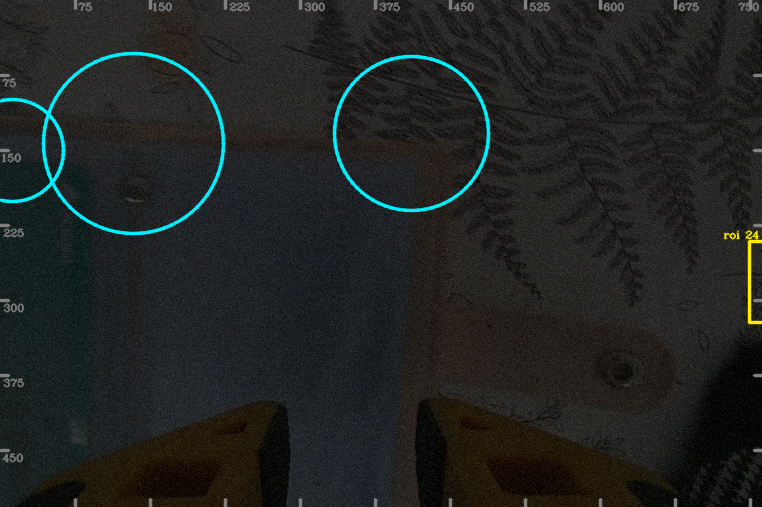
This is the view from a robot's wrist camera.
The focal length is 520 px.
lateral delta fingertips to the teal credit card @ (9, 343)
left by 8.1 cm

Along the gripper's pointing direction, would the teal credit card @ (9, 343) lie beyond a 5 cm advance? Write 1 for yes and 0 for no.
0

